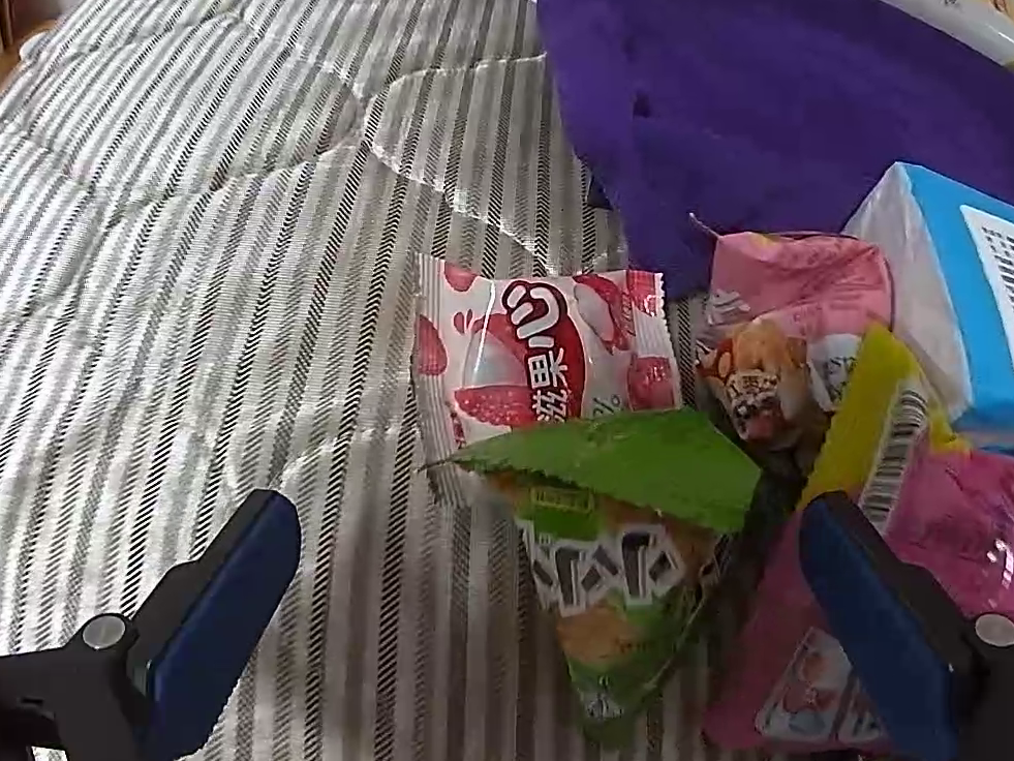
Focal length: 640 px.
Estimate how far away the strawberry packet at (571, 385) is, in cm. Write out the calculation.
Physical size ≈ 6.9 cm
Edges: (413, 376), (678, 392)
Size in pixels = √((678 − 413)² + (392 − 376)²) = 265 px
Depth = focal length × physical size / size in pixels = 640 × 6.9 / 265 = 16.7 cm
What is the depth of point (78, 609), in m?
0.109
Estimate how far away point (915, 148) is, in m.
0.297
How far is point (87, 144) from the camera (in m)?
0.180
